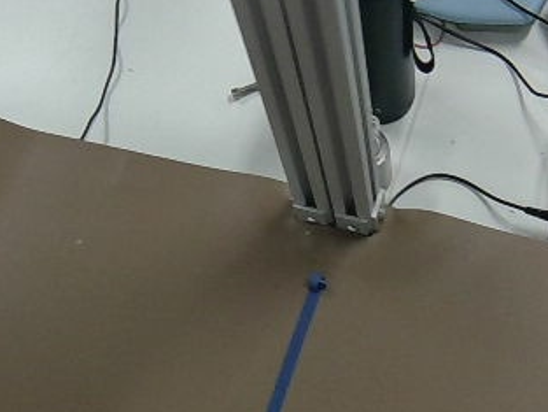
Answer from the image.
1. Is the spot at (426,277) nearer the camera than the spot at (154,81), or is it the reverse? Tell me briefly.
Going with the spot at (426,277).
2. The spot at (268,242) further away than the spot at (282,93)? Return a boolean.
true
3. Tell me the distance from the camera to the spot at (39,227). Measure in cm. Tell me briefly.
Looks like 69.1 centimeters.
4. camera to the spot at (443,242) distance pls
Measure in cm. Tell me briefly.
The depth is 61.4 centimeters.
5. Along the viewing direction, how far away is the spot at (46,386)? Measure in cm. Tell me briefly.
The camera is 61.6 centimeters from the spot at (46,386).
